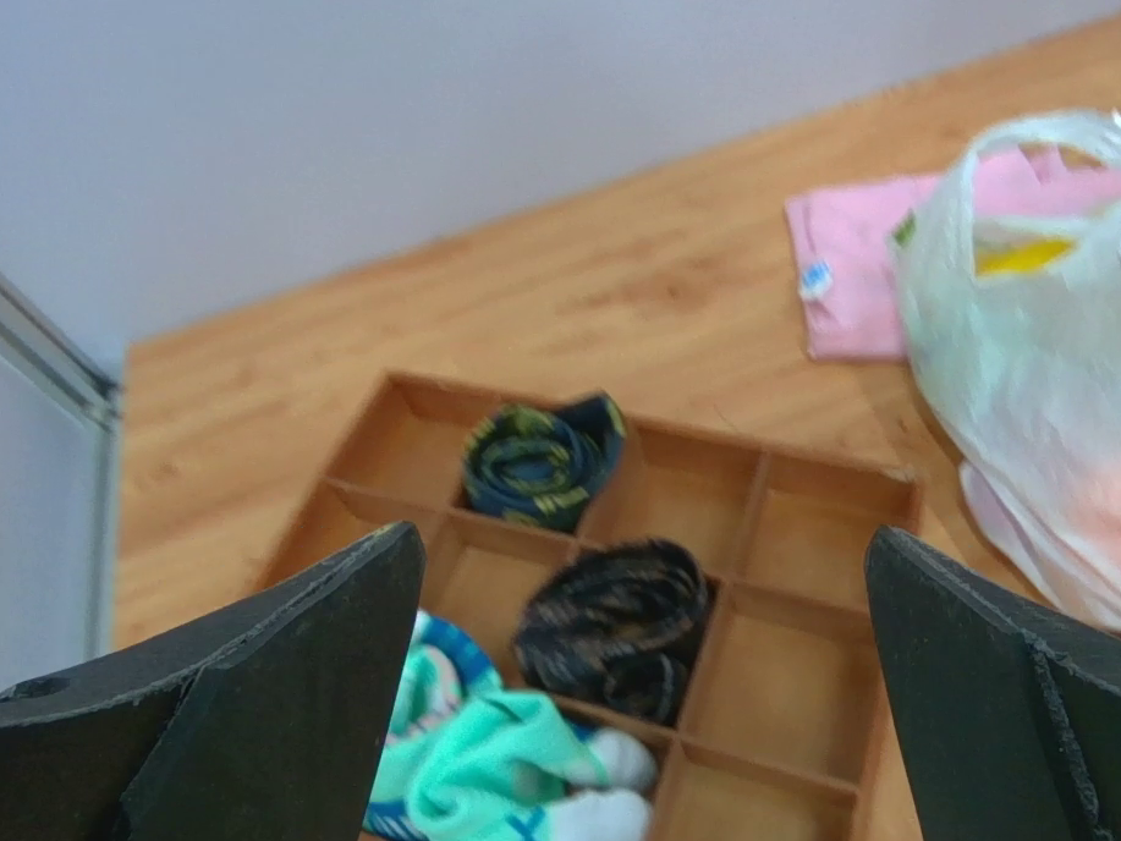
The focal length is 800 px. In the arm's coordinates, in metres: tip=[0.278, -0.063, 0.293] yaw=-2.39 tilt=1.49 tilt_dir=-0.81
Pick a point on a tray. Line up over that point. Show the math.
Tray: at (774, 511)
Where the gripper would land: (718, 829)
Gap right in the image ≈ 0.041 m
Gap up in the image ≈ 0.175 m
Image right, in the arm's axes = (cos(yaw), sin(yaw)) = (cos(-2.39), sin(-2.39)) = (-0.731, -0.683)
Image up, in the arm's axes = (-sin(yaw), cos(yaw)) = (0.683, -0.731)
Move = gap right × image right + gap up × image up = 0.041 × (-0.731, -0.683) + 0.175 × (0.683, -0.731) = (0.090, -0.156) m
Target = tip + move = (0.278, -0.063) + (0.090, -0.156) = (0.368, -0.219) m
Length of the move = √(0.090² + (-0.156)²) = 0.180 m
Already lined up (within 0.02 m)? 0.180 ≥ 0.02, so no
